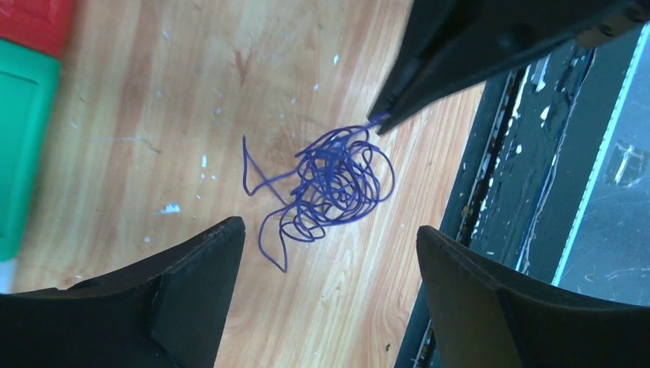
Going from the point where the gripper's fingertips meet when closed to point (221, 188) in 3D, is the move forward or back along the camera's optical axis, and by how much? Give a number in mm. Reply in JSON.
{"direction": "forward", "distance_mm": 99}

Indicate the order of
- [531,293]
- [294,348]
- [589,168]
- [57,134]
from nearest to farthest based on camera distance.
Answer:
[531,293], [57,134], [294,348], [589,168]

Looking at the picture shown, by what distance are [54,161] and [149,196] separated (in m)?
0.06

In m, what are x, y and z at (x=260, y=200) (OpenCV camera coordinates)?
(-0.054, 0.010, 0.257)

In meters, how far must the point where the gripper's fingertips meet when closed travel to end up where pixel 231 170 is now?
0.13

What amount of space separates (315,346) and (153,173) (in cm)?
19.6

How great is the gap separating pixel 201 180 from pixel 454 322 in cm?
20.0

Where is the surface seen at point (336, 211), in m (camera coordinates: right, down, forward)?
(0.004, 0.020, 0.275)

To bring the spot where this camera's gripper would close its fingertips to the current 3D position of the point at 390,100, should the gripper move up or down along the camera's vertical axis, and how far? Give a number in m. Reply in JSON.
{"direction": "up", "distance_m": 0.053}

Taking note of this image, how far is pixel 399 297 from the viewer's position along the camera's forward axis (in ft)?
1.01

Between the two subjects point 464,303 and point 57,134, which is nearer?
point 464,303

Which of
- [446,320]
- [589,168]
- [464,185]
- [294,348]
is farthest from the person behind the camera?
[589,168]

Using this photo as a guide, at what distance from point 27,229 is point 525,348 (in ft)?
0.94

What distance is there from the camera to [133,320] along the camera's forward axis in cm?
6.8

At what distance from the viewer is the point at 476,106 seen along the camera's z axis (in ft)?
0.97

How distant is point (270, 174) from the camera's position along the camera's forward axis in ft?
0.84

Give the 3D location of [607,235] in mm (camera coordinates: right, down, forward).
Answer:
(309, 54, 365)

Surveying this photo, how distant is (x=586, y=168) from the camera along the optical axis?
1.114 ft

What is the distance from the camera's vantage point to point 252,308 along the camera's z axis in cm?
27.0

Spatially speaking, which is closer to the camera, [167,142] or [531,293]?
[531,293]

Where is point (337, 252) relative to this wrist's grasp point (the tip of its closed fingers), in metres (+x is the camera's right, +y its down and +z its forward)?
(0.006, 0.037, 0.133)

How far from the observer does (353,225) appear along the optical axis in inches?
11.12

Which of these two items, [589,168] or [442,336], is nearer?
[442,336]

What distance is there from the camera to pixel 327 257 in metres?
0.28

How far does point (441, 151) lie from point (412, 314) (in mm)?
159

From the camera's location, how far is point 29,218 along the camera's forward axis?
0.22 m

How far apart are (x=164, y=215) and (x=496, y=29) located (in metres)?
0.23
